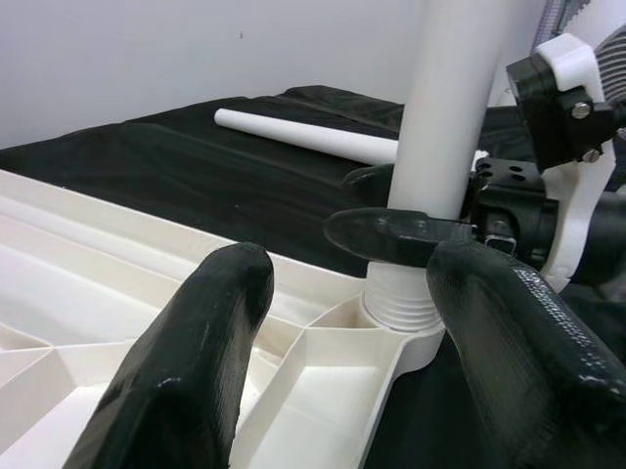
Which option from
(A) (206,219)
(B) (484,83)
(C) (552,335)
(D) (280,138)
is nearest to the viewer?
(C) (552,335)

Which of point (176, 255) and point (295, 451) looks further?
point (176, 255)

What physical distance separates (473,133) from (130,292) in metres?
0.240

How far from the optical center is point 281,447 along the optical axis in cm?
19.7

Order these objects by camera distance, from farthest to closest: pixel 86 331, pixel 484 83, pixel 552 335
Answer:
pixel 86 331 > pixel 484 83 > pixel 552 335

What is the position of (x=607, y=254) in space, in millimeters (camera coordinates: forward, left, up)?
(170, -126, -9)

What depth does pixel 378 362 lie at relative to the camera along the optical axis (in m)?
0.229

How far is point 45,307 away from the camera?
27.0cm

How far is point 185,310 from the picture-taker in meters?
0.067

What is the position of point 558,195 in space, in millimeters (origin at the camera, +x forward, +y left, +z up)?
(169, -104, 16)

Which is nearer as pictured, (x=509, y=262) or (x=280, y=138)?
(x=509, y=262)

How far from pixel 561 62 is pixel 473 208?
0.070 m

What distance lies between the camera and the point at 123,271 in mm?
278

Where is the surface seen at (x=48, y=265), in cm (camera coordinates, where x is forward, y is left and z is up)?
(31.3, 21.2, -2.5)

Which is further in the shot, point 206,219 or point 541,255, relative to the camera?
point 206,219

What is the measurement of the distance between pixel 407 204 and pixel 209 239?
159 mm

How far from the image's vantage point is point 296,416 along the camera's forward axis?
0.207 m

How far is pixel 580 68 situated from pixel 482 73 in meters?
0.037

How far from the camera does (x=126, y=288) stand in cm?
27.8

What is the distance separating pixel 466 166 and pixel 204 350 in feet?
0.514

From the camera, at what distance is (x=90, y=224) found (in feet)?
1.113

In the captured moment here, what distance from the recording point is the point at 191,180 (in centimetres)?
47.9

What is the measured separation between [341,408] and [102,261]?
0.654 ft
